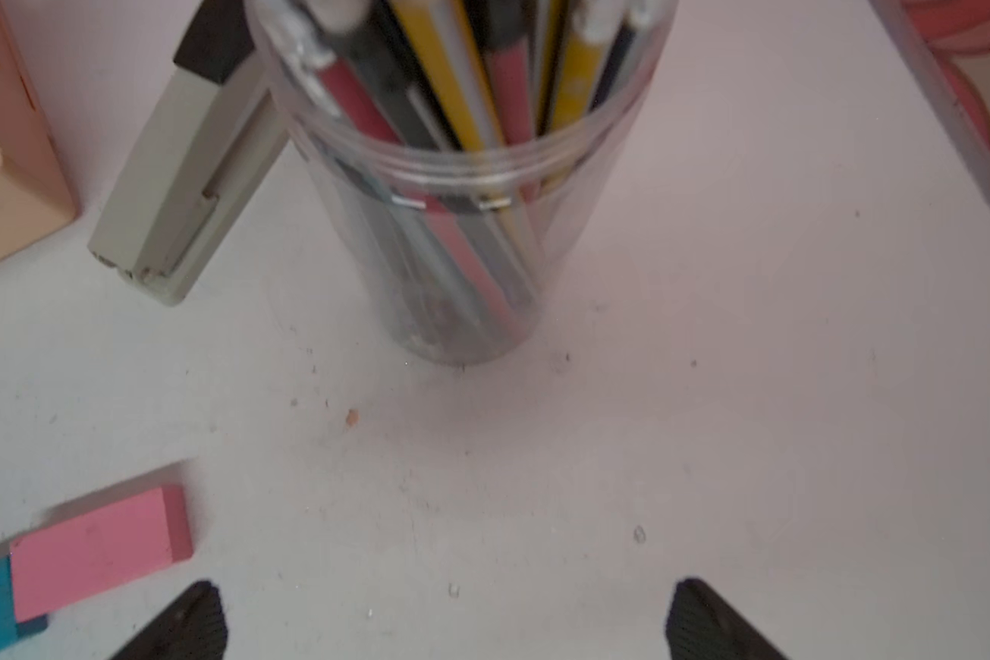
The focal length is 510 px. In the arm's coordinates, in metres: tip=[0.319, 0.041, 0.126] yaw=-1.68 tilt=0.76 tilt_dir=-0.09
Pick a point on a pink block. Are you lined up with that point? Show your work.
Pink block: at (95, 554)
Where the gripper would land, going straight down: (462, 541)
Gap right in the image ≈ -0.139 m
Gap up in the image ≈ -0.005 m
Image right, in the arm's axes = (cos(yaw), sin(yaw)) = (cos(-1.68), sin(-1.68)) = (-0.109, -0.994)
Image up, in the arm's axes = (-sin(yaw), cos(yaw)) = (0.994, -0.109)
Move = gap right * image right + gap up * image up = -0.139 * (-0.109, -0.994) + (-0.005) * (0.994, -0.109) = (0.010, 0.139) m
Goal = tip + move = (0.319, 0.041) + (0.010, 0.139) = (0.329, 0.180) m
Length of the move = sqrt(0.010^2 + 0.139^2) = 0.139 m
Lined up (within 0.02 m)? 0.139 >= 0.02, so no
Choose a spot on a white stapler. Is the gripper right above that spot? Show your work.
White stapler: at (190, 179)
Where the gripper would land, going straight down: (462, 541)
Gap right in the image ≈ -0.116 m
Gap up in the image ≈ 0.135 m
Image right, in the arm's axes = (cos(yaw), sin(yaw)) = (cos(-1.68), sin(-1.68)) = (-0.109, -0.994)
Image up, in the arm's axes = (-sin(yaw), cos(yaw)) = (0.994, -0.109)
Move = gap right * image right + gap up * image up = -0.116 * (-0.109, -0.994) + 0.135 * (0.994, -0.109) = (0.147, 0.101) m
Goal = tip + move = (0.319, 0.041) + (0.147, 0.101) = (0.466, 0.142) m
Length of the move = sqrt(0.147^2 + 0.101^2) = 0.178 m
Lined up (within 0.02 m)? 0.178 >= 0.02, so no
